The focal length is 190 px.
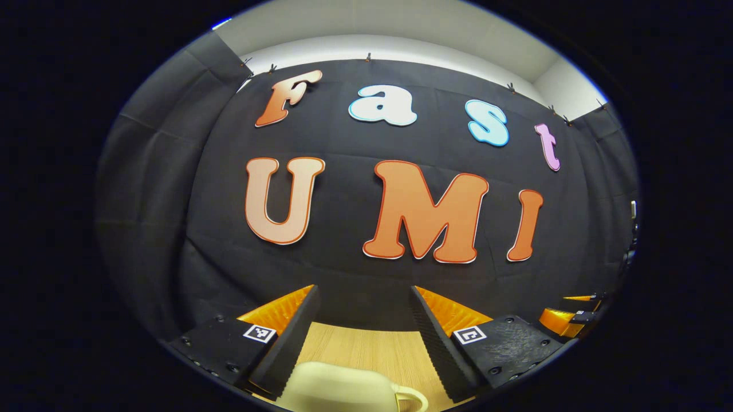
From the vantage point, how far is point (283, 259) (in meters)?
0.440

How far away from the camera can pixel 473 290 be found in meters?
0.413

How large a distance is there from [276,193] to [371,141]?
29.4cm

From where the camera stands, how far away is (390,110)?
0.443m

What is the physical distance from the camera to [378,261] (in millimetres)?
432

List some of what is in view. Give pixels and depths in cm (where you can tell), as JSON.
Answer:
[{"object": "black cloth booth wall", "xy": [355, 286], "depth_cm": 43.4}, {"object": "light wooden desk", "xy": [367, 352]}]

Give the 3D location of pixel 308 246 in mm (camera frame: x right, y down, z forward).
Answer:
(-144, 109, 440)

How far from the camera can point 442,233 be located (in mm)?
419

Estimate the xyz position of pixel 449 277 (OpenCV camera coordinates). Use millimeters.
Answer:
(224, 205, 419)

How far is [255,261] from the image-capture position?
0.445 meters

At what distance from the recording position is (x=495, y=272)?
412 millimetres

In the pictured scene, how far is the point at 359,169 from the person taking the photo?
1.434 feet

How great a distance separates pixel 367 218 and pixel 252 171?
0.372m

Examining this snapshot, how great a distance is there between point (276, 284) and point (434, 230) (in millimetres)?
460

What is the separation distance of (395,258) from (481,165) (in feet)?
1.213
